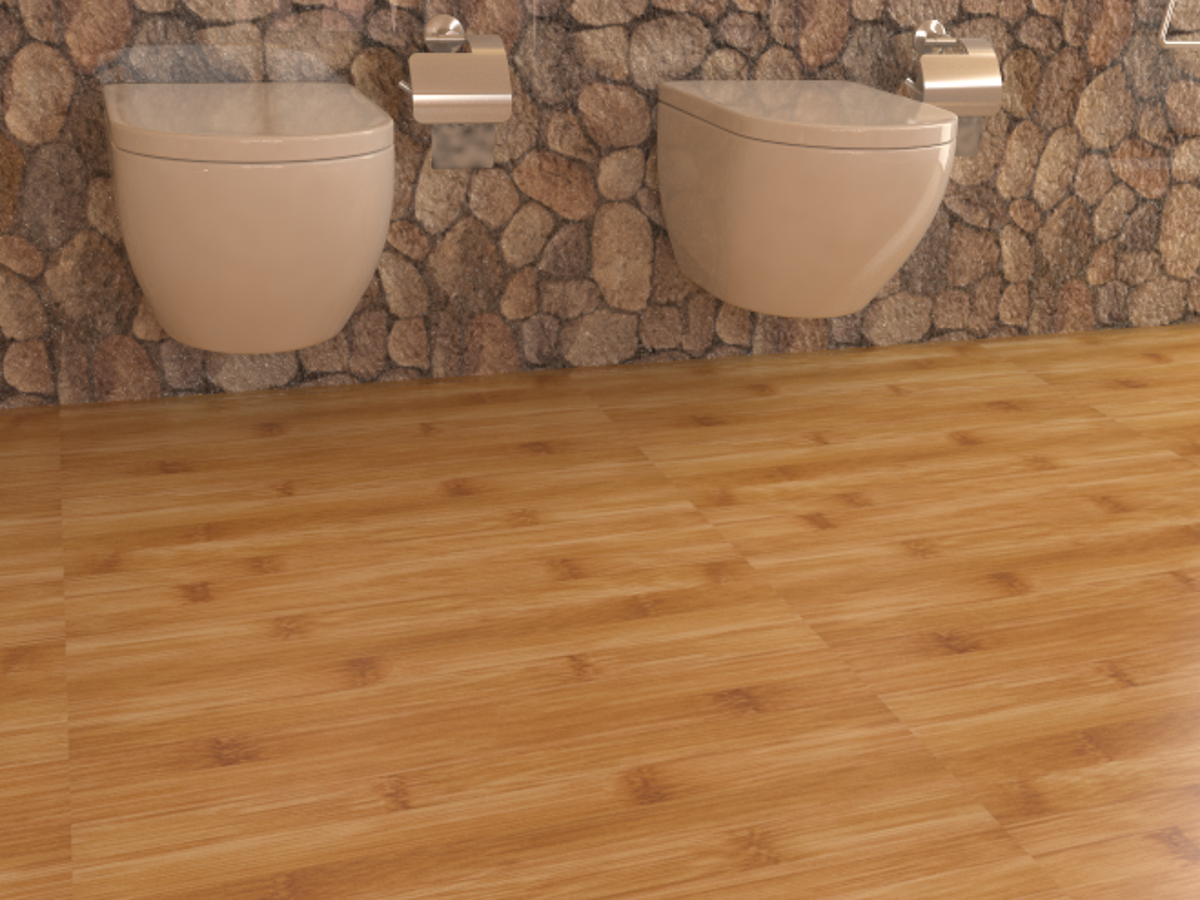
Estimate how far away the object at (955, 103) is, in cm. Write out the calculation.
Edges: (957, 84), (957, 156)
Actual span ~ 12.8 cm
Apparent span = 156 - 84 = 72 px
Focal length ~ 1610 px
Depth = focal length * actual span / apparent span = 1610 * 12.8 / 72 = 286.2 cm
